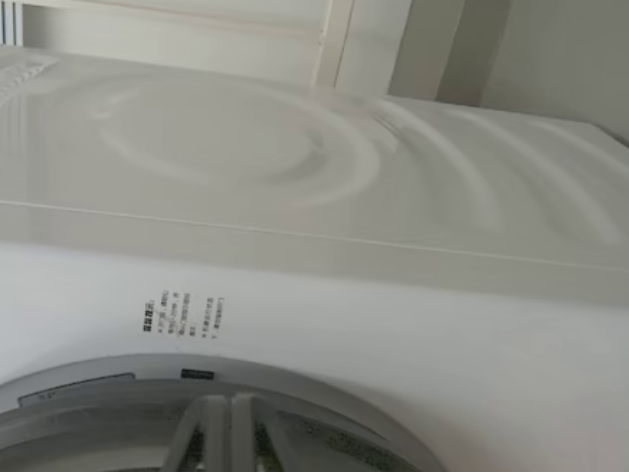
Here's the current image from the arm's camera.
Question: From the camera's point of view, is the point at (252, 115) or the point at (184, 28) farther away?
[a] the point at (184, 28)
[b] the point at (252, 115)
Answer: [a] the point at (184, 28)

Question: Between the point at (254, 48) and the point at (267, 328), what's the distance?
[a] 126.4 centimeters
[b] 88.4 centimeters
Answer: [b] 88.4 centimeters

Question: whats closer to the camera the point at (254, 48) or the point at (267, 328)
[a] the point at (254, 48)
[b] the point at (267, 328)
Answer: [b] the point at (267, 328)

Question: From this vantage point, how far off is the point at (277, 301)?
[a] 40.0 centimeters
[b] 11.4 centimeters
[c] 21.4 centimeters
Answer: [a] 40.0 centimeters

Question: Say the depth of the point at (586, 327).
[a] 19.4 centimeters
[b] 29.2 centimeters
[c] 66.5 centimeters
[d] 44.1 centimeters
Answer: [d] 44.1 centimeters

